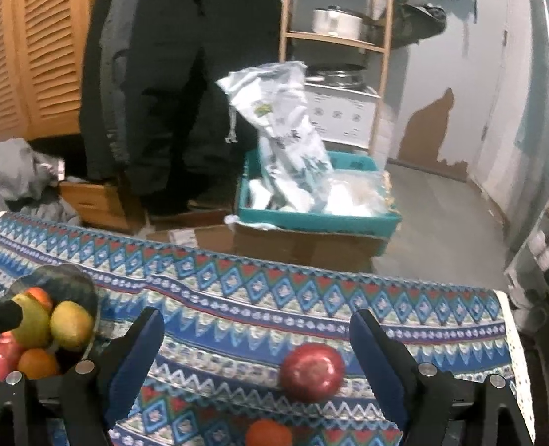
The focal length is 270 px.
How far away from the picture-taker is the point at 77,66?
54.2 centimetres

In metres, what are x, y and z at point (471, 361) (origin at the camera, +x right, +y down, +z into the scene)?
(0.297, 0.196, 0.288)

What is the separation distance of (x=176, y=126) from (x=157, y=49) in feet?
0.668

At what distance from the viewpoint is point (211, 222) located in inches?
32.33

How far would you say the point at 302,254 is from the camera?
618mm

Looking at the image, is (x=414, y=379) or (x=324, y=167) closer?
(x=414, y=379)

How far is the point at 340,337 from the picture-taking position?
13.15 inches

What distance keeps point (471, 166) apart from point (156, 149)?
1.889 meters

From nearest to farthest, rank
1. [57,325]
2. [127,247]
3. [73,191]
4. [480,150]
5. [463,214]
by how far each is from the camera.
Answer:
1. [57,325]
2. [127,247]
3. [73,191]
4. [463,214]
5. [480,150]

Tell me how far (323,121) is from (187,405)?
733 millimetres

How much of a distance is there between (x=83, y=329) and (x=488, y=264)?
1445 mm

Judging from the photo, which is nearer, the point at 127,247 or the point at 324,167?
the point at 127,247

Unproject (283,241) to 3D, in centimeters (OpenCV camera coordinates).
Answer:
(1.9, 4.0, 59.3)

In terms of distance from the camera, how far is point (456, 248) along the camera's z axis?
3.481 ft

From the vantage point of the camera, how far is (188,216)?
0.841 metres

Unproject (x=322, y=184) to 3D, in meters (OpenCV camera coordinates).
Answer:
(0.106, -0.085, 0.598)

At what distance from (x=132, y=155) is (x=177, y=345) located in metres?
0.476

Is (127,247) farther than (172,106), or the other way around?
(172,106)

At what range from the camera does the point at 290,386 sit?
24.2 cm

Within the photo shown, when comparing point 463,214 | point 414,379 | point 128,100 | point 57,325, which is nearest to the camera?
point 414,379

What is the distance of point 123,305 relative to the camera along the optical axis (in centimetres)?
33.4

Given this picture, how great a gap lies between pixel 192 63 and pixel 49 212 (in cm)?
76.0

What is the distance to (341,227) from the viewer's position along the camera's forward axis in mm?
563
